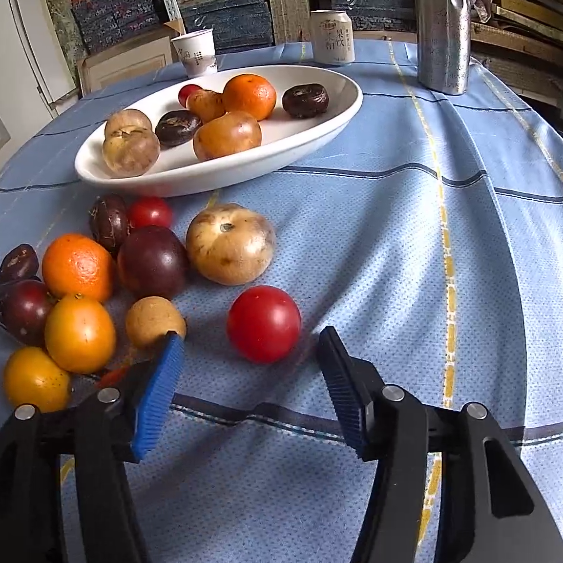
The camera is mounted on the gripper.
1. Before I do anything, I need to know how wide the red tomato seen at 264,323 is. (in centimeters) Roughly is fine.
Roughly 3 cm
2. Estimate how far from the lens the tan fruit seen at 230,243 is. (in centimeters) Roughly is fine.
Roughly 14 cm
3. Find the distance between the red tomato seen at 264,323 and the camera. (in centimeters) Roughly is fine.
Roughly 11 cm
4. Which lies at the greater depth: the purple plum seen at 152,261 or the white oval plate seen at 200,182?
The white oval plate
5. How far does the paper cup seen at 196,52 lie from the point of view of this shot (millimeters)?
Roughly 401 mm
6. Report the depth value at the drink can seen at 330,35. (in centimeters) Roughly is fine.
Roughly 33 cm
